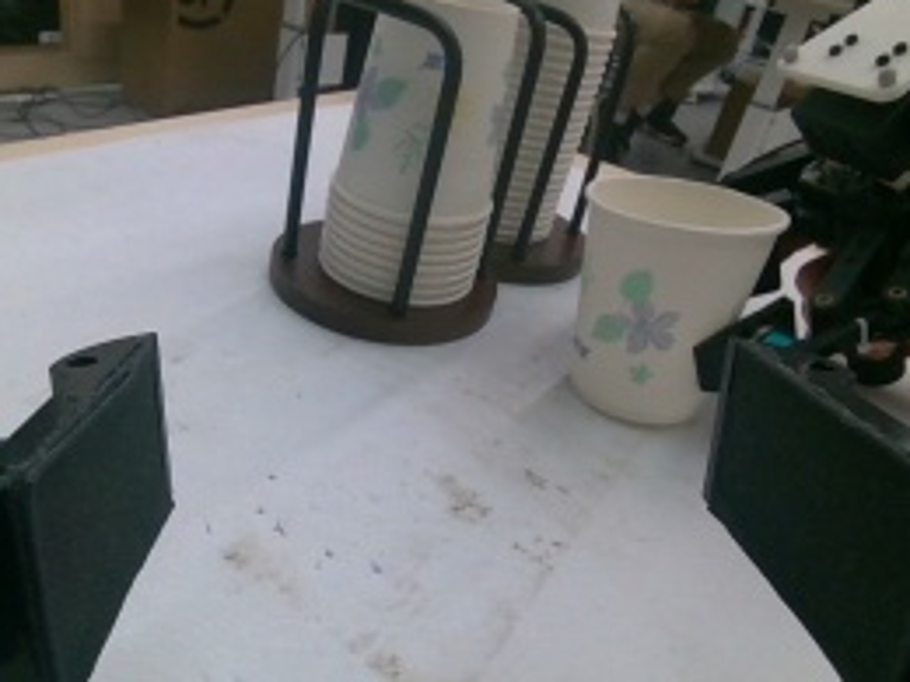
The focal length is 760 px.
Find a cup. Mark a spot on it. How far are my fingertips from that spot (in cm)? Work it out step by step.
Where the fingertips would meet: at (436, 424), depth ≈ 11.4 cm
Cup: at (684, 236), depth ≈ 26.2 cm
Ahead = object depth - fingertip depth = 26.2 - 11.4 = 14.8 cm
Right of the fingertips ≈ 9.8 cm
Down from the fingertips ≈ -5.5 cm
Total distance = √(ahead² + right² + down²) = √(14.8² + 9.8² + (-5.5)²) = 18.6 cm
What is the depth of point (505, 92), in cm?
30.4
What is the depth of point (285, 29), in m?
2.636
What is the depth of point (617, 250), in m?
0.278
